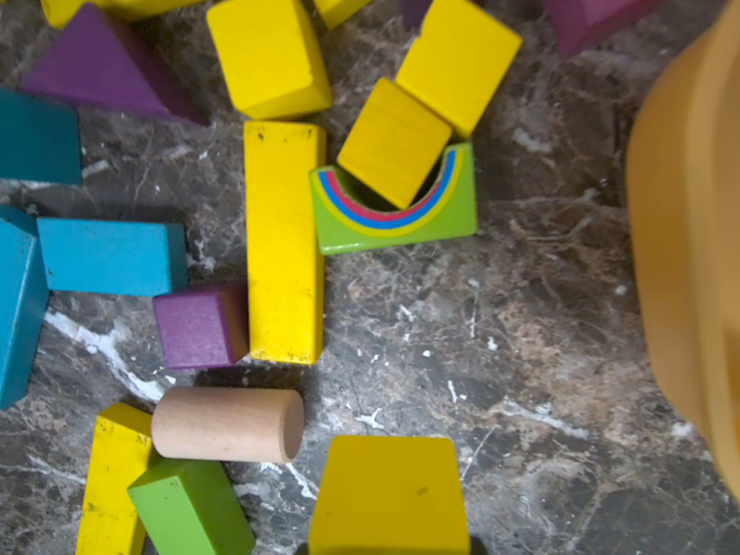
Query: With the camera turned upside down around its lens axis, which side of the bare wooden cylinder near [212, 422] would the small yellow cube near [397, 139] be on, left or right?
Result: left
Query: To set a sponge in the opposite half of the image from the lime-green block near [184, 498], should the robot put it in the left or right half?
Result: right
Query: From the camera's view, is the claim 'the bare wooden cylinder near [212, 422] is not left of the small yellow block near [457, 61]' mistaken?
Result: yes
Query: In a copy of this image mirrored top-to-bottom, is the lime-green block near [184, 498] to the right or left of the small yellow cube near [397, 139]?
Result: left
